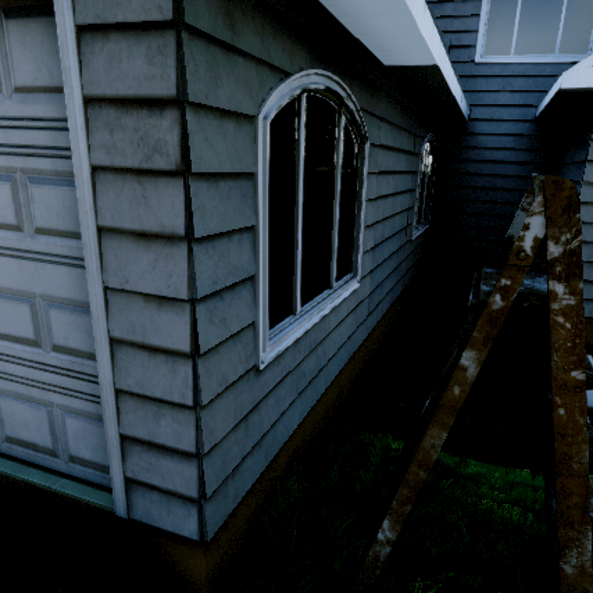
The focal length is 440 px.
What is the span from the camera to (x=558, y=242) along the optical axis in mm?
1549

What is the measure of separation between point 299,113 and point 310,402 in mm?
2033

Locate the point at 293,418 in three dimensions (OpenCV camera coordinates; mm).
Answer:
(-5, 855, 3114)

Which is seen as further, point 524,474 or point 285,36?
point 524,474

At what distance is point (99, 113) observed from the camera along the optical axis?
5.96ft

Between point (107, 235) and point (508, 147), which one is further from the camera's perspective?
point (508, 147)

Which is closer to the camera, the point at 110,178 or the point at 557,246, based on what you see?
the point at 557,246

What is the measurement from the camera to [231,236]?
6.80 ft

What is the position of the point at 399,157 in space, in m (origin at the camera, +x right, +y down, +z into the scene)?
(1.25, -1.65, 5.21)

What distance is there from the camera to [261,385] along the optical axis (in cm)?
256

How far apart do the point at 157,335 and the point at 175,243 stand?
1.39 feet

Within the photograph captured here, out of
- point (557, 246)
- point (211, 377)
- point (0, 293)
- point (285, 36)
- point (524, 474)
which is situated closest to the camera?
point (557, 246)

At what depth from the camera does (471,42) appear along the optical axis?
7.91 meters

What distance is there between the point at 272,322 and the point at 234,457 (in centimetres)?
79

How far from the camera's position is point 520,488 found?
10.5 ft

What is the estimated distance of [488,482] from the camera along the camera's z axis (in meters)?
3.19

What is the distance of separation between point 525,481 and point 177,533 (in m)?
2.57

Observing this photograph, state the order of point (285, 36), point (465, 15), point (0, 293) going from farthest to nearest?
point (465, 15)
point (0, 293)
point (285, 36)

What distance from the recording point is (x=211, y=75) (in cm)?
177

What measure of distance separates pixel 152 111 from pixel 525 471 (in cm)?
341

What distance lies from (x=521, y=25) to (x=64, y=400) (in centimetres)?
906

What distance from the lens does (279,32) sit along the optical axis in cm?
221

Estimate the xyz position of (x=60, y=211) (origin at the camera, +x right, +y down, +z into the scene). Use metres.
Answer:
(-1.09, -0.39, 2.21)
